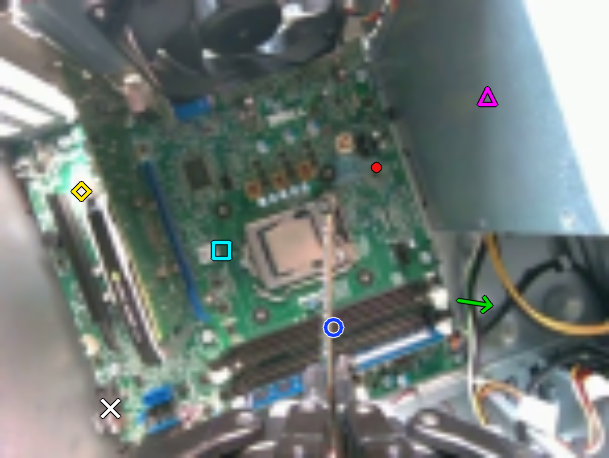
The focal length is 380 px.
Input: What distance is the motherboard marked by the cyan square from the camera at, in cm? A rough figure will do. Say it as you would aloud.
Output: twenty-six centimetres
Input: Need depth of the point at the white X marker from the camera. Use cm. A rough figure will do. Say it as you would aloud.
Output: twenty-four centimetres
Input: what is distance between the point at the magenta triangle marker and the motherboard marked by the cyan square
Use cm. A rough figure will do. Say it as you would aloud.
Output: eighteen centimetres
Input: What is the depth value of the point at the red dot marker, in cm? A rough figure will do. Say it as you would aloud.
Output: twenty-six centimetres
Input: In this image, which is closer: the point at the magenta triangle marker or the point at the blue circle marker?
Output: the point at the magenta triangle marker
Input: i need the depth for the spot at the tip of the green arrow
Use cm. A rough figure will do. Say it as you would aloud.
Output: twenty-seven centimetres
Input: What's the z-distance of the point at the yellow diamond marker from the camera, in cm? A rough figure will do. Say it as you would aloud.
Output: twenty-four centimetres
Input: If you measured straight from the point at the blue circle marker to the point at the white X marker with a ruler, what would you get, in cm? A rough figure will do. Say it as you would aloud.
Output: fifteen centimetres
